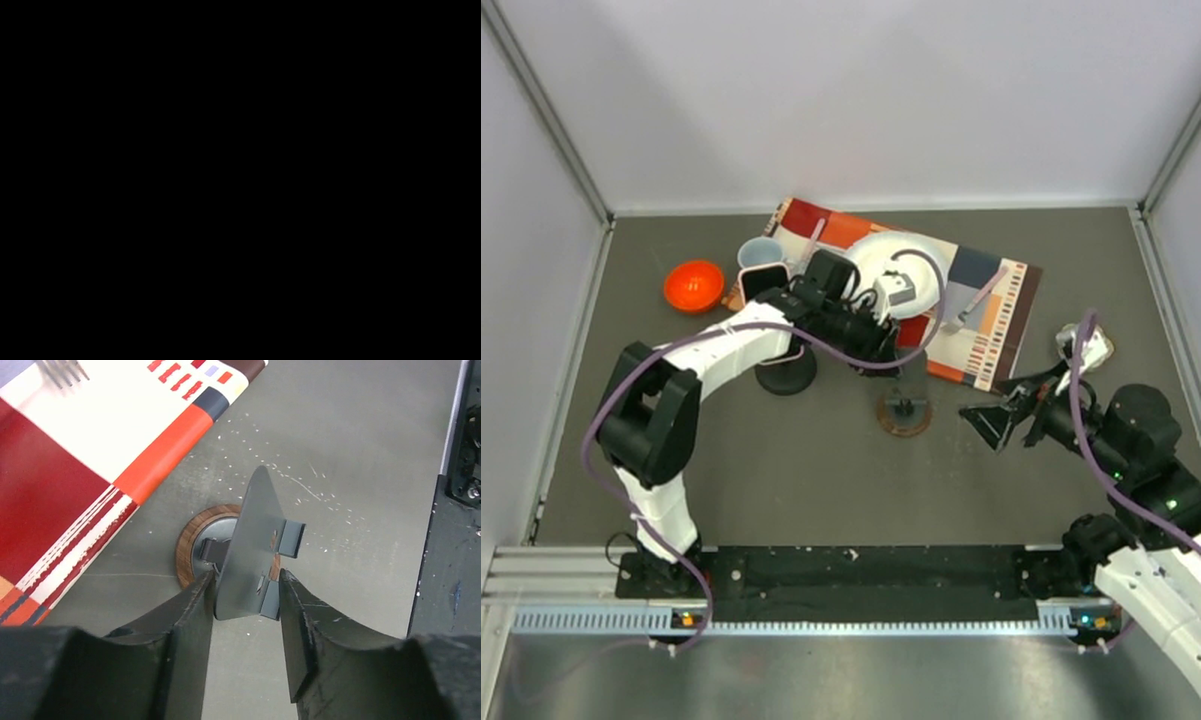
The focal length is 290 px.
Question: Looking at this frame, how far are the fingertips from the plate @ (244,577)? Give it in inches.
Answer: 0.5 inches

